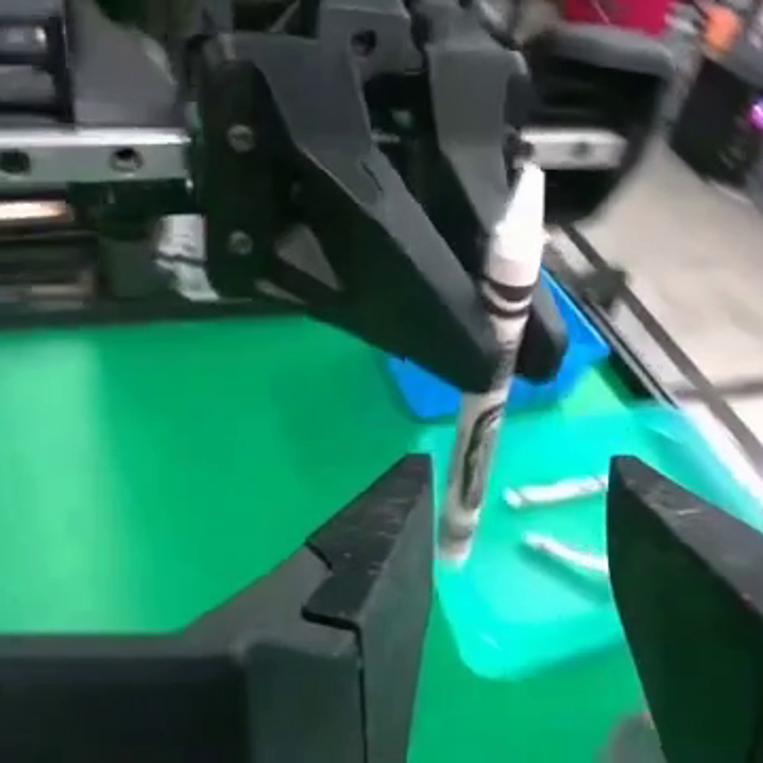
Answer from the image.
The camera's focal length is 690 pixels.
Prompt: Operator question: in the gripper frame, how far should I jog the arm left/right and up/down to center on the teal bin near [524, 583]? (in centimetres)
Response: right 2.1 centimetres, down 19.7 centimetres

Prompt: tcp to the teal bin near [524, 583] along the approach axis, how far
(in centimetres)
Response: 23.7 centimetres

